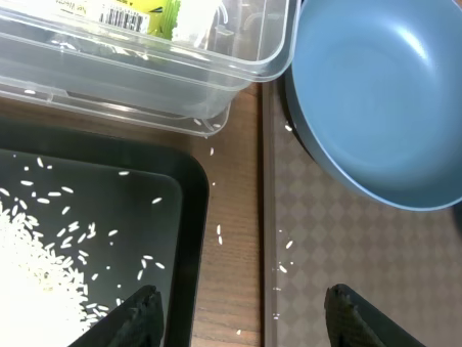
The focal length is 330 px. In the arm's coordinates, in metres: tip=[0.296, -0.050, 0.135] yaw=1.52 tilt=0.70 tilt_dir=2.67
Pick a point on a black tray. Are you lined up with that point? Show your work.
Black tray: at (160, 228)
Where the gripper would land if lowered straight down: (171, 267)
Gap right in the image ≈ -0.008 m
Gap up in the image ≈ 0.027 m
Image right, in the arm's axes = (cos(yaw), sin(yaw)) = (cos(1.52), sin(1.52)) = (0.051, 0.999)
Image up, in the arm's axes = (-sin(yaw), cos(yaw)) = (-0.999, 0.051)
Move = gap right × image right + gap up × image up = -0.008 × (0.051, 0.999) + 0.027 × (-0.999, 0.051) = (-0.027, -0.007) m
Goal = tip + move = (0.296, -0.050) + (-0.027, -0.007) = (0.269, -0.057) m
Distance to move = √((-0.027)² + (-0.007)²) = 0.028 m
Lined up (within 0.02 m)? 0.028 ≥ 0.02, so no
